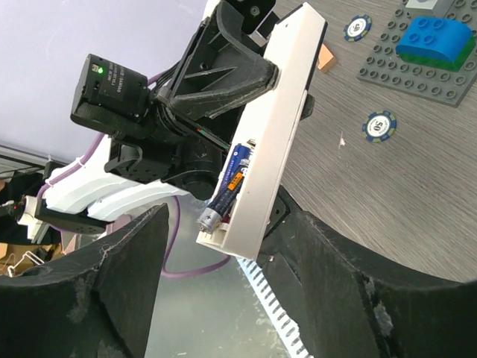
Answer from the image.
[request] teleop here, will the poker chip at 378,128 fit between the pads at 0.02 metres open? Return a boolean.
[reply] False
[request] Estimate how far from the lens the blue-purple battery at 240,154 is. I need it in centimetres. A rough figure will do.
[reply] 18 centimetres
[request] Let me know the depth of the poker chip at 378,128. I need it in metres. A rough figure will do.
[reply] 0.38 metres
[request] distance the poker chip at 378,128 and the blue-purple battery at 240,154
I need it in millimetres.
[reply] 269 millimetres
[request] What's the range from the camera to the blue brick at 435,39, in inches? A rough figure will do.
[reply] 12 inches
